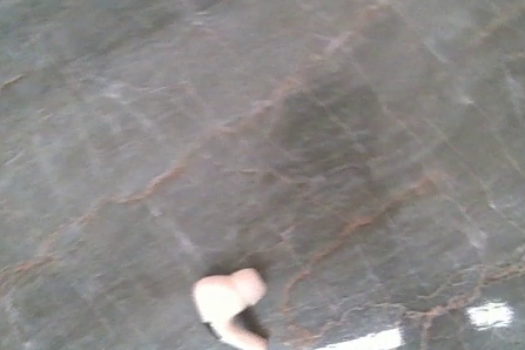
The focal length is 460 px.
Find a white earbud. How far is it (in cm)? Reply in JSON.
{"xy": [233, 305], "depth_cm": 14.5}
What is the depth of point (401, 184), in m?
0.139
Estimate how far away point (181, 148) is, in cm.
14.9
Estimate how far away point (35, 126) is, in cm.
15.6
